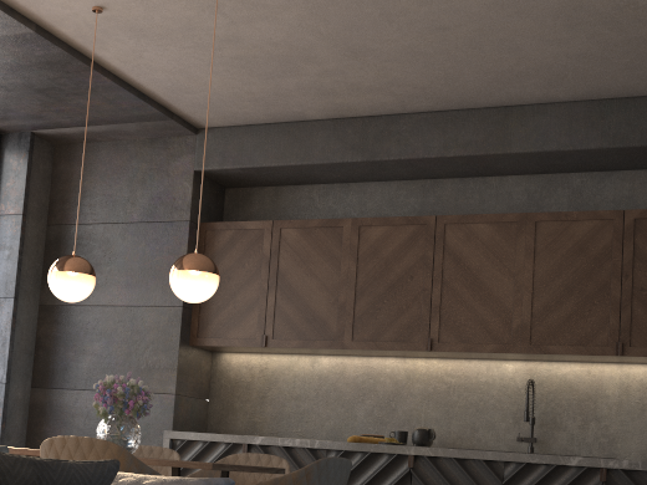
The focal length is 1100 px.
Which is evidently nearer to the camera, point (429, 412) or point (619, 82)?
point (619, 82)

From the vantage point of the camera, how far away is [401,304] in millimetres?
6999

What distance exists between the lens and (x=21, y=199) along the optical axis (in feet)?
25.3

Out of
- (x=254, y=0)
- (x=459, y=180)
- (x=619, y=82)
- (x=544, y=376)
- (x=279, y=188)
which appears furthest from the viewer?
(x=279, y=188)

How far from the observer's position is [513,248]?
6.81 metres

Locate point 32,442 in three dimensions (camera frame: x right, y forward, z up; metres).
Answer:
(-2.07, 7.64, -1.42)

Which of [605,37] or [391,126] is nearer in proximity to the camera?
[605,37]

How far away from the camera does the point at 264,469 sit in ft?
16.3

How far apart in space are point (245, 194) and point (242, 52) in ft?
6.14

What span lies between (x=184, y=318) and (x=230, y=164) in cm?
109

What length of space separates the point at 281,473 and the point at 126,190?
3242 millimetres

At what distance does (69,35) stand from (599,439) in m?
3.91

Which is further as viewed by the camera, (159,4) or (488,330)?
(488,330)

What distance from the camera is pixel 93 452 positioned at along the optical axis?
13.9 feet

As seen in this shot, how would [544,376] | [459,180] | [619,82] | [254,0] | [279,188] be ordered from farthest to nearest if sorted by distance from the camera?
[279,188] → [459,180] → [544,376] → [619,82] → [254,0]

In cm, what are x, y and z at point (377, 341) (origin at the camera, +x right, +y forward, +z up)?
(34, 700, -63)

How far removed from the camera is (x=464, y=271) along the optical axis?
6.89 meters

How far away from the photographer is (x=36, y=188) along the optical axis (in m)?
7.88

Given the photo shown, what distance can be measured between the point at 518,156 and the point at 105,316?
3006 mm

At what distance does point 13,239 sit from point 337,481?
3.89 metres

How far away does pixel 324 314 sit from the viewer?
7180mm

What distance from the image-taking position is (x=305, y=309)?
7236 mm

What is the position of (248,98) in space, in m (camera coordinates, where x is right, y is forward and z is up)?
(-0.48, 7.01, 0.90)
